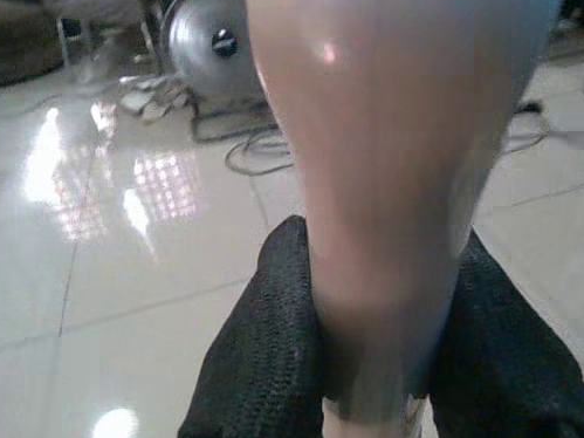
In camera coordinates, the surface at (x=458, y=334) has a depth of 0.066 m.
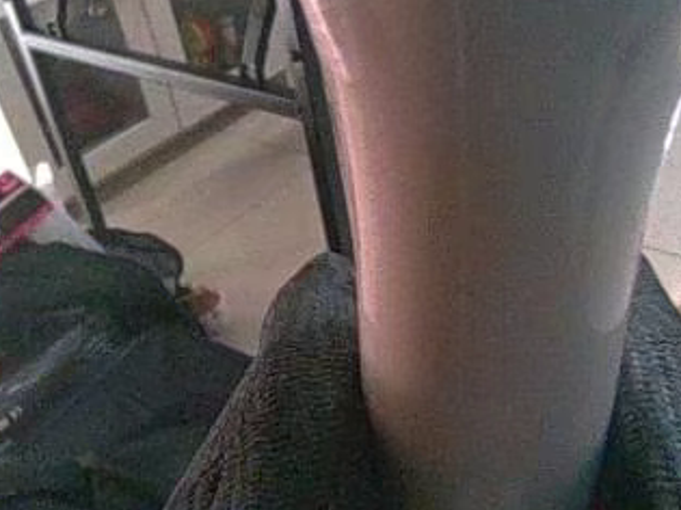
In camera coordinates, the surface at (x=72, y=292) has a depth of 1.007 m.
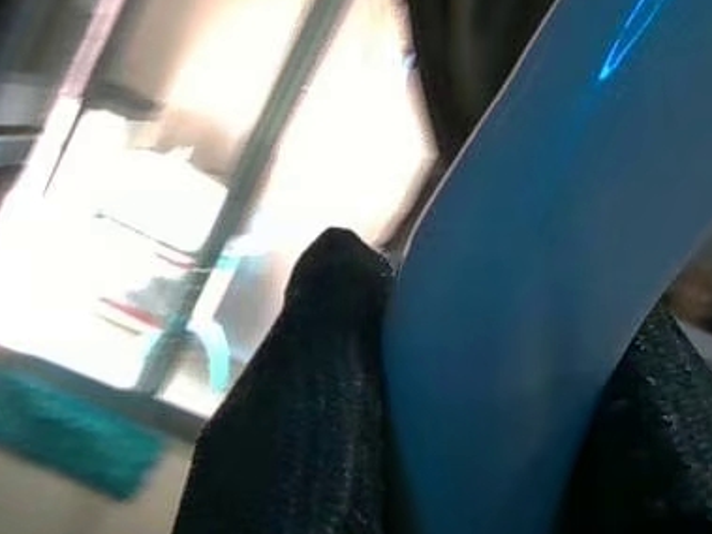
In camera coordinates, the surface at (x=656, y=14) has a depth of 0.061 m.
